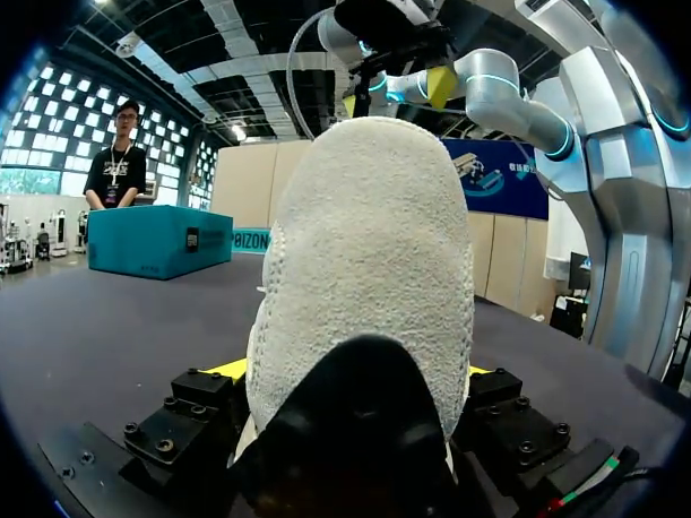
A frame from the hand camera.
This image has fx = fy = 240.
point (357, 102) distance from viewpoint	21.8 centimetres
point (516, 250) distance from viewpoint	211.5 centimetres
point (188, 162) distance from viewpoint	576.2 centimetres
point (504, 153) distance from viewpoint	150.4 centimetres
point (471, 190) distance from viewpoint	170.1 centimetres
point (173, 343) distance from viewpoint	15.6 centimetres
